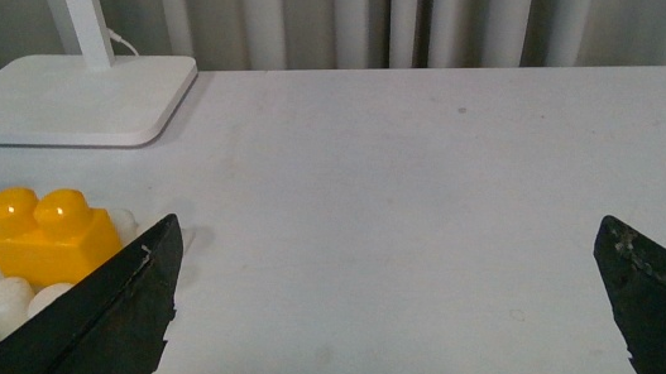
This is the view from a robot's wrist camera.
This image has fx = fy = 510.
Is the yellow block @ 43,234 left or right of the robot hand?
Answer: I'd say left.
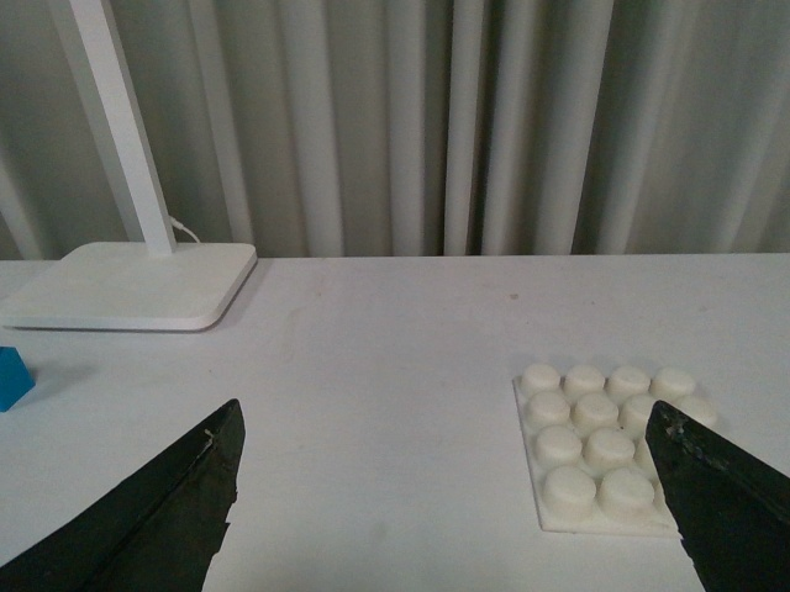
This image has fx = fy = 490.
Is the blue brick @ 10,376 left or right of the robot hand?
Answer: I'd say left.
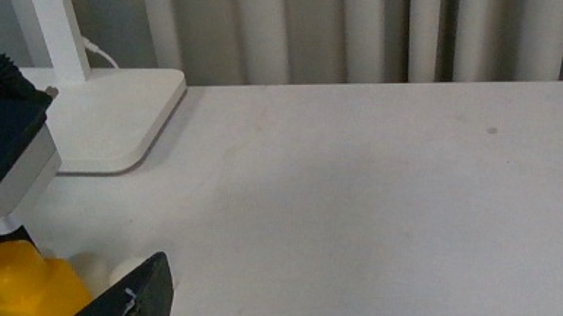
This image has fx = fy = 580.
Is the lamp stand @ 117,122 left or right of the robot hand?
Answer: I'd say left.
